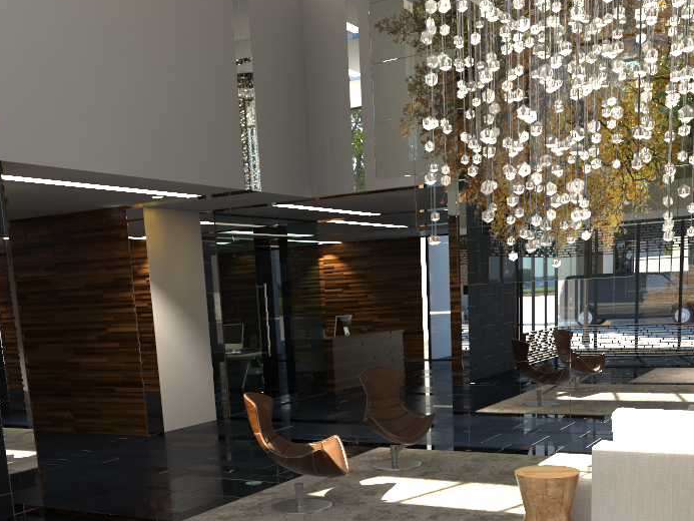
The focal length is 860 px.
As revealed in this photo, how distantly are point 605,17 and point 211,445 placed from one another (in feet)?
24.7

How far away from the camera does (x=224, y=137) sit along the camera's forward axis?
971 cm

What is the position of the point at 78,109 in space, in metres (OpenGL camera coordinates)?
(-2.31, 1.24, -7.97)

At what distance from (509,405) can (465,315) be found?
1.15 m

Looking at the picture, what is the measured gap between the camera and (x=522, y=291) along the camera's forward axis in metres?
9.74

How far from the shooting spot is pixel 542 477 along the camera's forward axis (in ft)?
16.3

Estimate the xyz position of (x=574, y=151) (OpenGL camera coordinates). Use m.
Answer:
(0.82, 0.38, -3.33)

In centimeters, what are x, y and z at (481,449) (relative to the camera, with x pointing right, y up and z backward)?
(138, -190, -870)

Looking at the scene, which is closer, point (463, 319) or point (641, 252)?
point (641, 252)

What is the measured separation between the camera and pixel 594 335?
9321mm

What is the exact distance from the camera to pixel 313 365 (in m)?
14.2

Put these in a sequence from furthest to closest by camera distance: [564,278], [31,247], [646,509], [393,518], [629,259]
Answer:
[31,247]
[629,259]
[564,278]
[393,518]
[646,509]

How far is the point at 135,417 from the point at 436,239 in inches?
326

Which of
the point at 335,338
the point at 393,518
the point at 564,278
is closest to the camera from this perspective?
the point at 393,518

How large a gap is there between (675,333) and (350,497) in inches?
161

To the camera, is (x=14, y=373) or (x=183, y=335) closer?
(x=14, y=373)

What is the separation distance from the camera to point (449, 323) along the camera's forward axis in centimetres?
2005

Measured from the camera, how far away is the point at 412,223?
1638 cm

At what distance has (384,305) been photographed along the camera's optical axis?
2053cm

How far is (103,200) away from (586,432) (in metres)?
6.00

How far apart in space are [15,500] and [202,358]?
16.6ft

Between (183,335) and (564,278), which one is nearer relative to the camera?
(564,278)

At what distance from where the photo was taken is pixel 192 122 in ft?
30.4
